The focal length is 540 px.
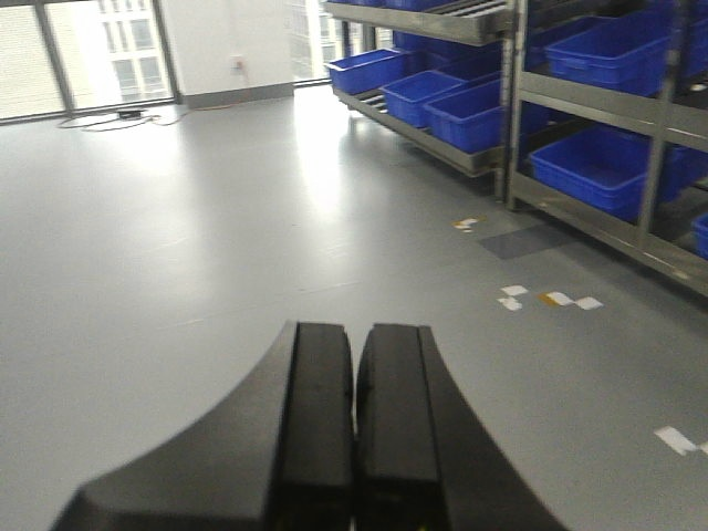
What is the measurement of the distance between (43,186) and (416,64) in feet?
7.42

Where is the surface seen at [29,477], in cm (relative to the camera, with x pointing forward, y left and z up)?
(126.1, 70.2, -54.3)

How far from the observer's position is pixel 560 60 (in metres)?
1.82

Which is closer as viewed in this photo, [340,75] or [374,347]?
[374,347]

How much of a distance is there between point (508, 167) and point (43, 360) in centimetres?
180.3

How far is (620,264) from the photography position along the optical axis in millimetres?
1825

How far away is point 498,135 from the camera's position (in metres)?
2.31

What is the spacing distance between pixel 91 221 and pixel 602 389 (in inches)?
85.42

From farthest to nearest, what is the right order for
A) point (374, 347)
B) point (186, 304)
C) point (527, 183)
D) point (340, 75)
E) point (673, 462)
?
1. point (340, 75)
2. point (527, 183)
3. point (186, 304)
4. point (673, 462)
5. point (374, 347)

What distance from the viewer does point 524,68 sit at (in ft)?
6.59

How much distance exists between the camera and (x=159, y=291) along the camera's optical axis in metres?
1.93

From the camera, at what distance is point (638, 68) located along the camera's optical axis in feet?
5.43

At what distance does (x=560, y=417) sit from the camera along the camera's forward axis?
1.27 metres

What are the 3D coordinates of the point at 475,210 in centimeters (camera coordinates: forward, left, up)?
(229.6, -58.0, 12.4)

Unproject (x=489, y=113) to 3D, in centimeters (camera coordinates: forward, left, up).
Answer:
(225.9, -62.8, 52.2)

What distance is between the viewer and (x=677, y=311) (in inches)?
62.22

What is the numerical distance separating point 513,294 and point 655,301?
0.40 meters

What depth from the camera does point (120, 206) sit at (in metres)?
2.65

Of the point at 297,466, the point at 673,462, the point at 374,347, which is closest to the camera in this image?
the point at 297,466

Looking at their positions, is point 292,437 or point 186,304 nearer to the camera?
point 292,437

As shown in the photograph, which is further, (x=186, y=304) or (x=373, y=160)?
(x=373, y=160)

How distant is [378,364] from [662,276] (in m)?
1.94

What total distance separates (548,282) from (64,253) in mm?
1856
